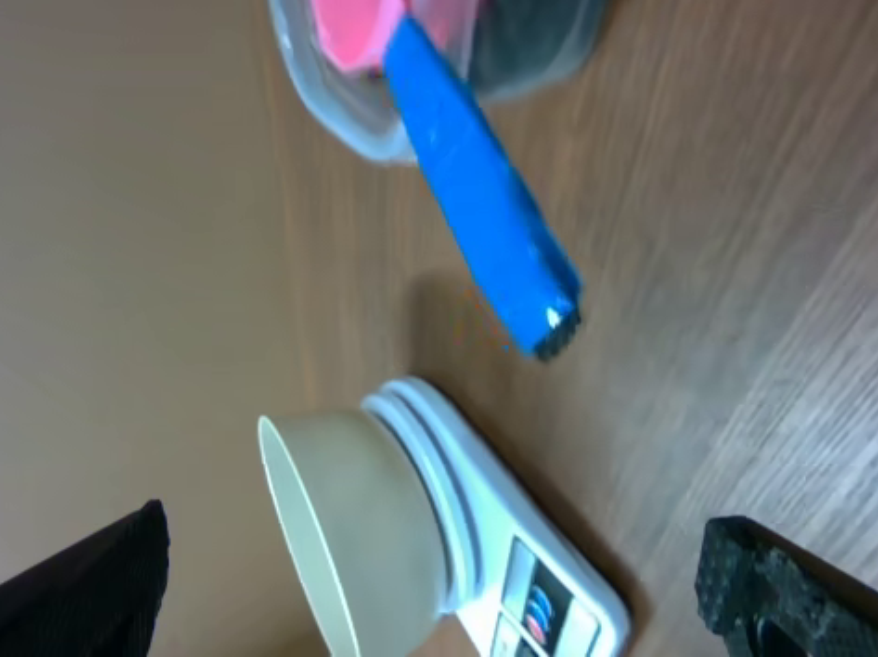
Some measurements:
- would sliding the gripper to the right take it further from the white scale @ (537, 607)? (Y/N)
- N.
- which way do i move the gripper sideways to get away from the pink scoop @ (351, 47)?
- Right.
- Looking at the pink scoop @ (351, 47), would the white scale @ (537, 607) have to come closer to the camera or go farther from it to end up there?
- Closer.
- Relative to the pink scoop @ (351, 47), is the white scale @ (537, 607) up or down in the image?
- Down.
